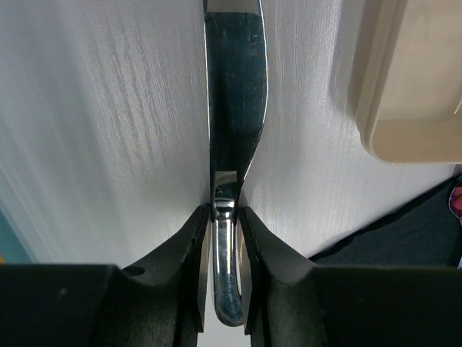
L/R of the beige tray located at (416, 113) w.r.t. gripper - Right
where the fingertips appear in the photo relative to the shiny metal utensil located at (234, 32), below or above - Below
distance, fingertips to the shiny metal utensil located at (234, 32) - 8.3 cm
